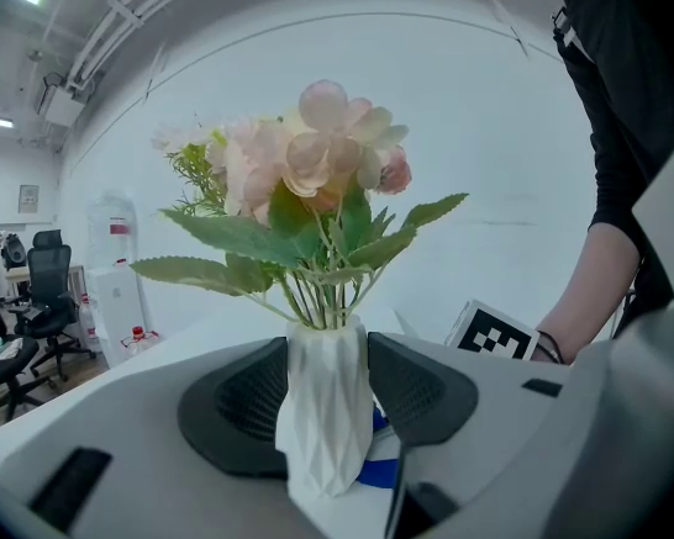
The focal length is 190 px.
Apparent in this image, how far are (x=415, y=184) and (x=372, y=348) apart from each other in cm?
64.0

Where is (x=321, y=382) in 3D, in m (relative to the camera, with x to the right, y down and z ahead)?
(-0.007, 0.061, 0.092)

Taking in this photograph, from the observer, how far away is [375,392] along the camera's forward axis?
0.09 m

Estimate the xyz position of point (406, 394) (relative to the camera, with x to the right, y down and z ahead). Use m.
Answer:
(0.030, 0.053, 0.070)

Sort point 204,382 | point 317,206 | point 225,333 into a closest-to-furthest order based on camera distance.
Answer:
1. point 204,382
2. point 317,206
3. point 225,333

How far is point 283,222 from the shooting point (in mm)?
70

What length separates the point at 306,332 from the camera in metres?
0.09

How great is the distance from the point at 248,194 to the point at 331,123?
40 millimetres

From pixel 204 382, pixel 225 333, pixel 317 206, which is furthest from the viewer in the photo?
pixel 225 333

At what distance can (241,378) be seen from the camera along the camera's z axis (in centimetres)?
5.9

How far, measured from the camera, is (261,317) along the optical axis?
594 mm

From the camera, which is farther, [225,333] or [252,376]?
[225,333]

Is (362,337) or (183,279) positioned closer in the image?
(183,279)

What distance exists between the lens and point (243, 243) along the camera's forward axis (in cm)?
6.5

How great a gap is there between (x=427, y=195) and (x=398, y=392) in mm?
655

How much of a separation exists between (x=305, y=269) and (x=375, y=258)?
3.0 cm

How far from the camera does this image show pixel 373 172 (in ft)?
0.23

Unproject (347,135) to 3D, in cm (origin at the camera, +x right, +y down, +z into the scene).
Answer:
(0.5, -5.0, 5.9)

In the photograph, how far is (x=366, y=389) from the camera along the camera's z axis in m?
0.10

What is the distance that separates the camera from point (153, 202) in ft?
2.57

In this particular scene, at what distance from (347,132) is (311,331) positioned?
0.09 metres

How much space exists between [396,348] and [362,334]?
2.4 centimetres
